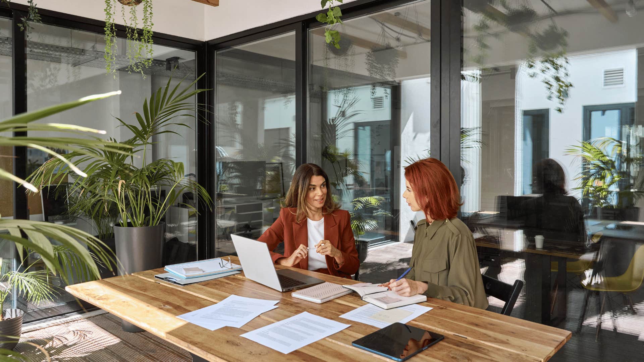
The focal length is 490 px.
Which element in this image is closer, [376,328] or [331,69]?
[376,328]

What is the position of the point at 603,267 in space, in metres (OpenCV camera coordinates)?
(1.47, 0.45, 2.56)

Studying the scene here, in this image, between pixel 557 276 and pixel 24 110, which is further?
pixel 24 110

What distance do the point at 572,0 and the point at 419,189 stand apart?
1417mm

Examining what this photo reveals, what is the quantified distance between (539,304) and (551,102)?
1137 mm

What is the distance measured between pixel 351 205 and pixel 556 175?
147cm

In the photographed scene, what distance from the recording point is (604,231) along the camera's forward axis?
2.55 m

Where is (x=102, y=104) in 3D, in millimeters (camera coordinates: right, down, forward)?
(-1908, -667, 4262)

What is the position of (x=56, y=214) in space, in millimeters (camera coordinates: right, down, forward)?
(-2160, 272, 3984)

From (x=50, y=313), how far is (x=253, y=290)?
2.63m

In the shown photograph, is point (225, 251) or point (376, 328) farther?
point (225, 251)

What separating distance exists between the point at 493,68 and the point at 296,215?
1511mm

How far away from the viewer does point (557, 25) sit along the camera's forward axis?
107 inches

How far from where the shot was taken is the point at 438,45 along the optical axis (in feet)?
10.4

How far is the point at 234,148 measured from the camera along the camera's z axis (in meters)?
4.62

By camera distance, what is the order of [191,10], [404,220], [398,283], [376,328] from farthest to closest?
[191,10] > [404,220] > [398,283] > [376,328]

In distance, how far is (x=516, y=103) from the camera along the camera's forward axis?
2.83 m

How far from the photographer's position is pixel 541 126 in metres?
2.74

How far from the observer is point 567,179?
8.75 ft

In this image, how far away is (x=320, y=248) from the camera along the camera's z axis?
266 cm

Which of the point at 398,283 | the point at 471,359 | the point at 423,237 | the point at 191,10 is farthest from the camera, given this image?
the point at 191,10

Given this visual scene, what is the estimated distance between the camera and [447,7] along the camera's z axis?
123 inches

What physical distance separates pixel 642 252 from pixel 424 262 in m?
1.12
